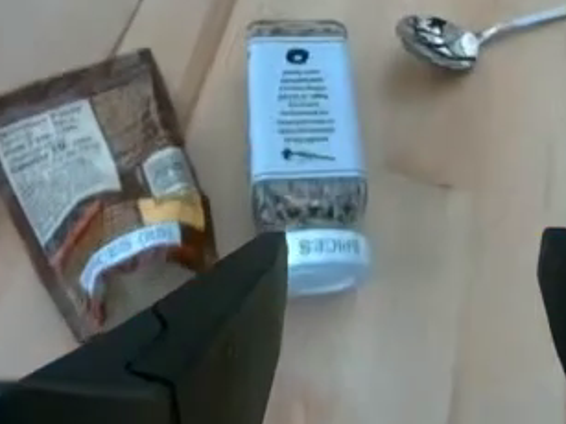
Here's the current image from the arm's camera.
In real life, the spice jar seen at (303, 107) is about 11 centimeters long.
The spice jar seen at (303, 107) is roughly 4 centimeters across.
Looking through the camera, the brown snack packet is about 25 centimeters away.
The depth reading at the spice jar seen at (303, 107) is 23 centimeters.
